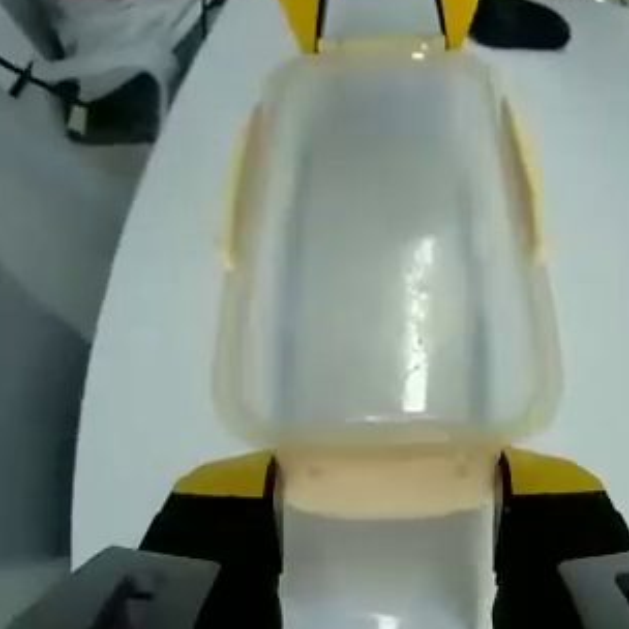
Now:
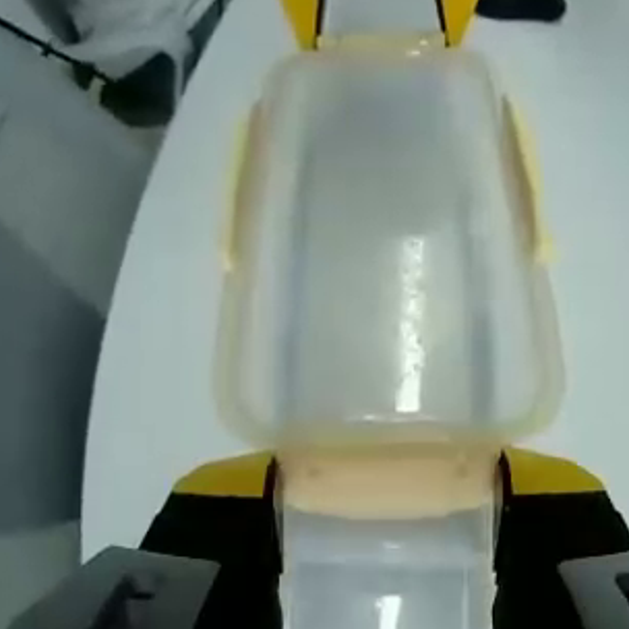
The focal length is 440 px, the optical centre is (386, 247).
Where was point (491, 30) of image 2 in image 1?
[493, 54]
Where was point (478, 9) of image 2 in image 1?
[478, 26]
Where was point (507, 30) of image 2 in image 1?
[510, 55]
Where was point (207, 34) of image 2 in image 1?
[193, 52]
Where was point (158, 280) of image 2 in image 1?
[140, 313]
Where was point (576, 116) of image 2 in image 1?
[574, 145]
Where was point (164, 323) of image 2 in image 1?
[147, 359]
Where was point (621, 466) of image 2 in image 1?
hidden
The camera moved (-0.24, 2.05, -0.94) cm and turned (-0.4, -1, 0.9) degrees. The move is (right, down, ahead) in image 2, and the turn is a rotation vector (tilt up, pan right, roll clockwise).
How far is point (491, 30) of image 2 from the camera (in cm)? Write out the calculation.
Same point in image 1: (493, 54)
Lens distortion: too large to triangulate
Estimated depth ~ 36.0 cm
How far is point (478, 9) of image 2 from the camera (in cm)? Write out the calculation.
Same point in image 1: (478, 26)
Lens distortion: too large to triangulate
Estimated depth ~ 36.7 cm
